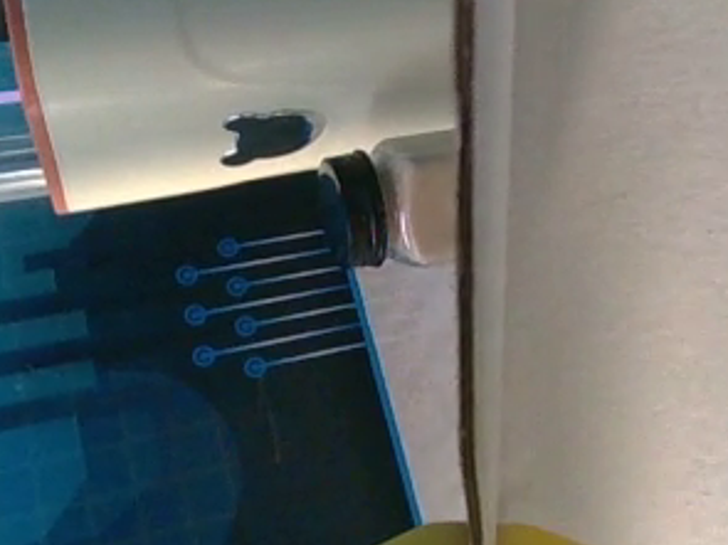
Query: What's the camera depth reading for the surface at (292,279)?
Result: ~865 mm
Query: Report the depth value at the surface at (183,35).
Result: ~325 mm
Query: Does the surface at (240,141) lie farther from the camera than the surface at (139,474)?
Result: Nope
Query: Is the surface at (62,8) less than 200 mm from the camera?
Result: Nope
Query: how far away is the surface at (30,504) from the camera in this shot
Result: ~767 mm
Query: From this vantage point, how far off is the surface at (297,403)?
Result: ~827 mm
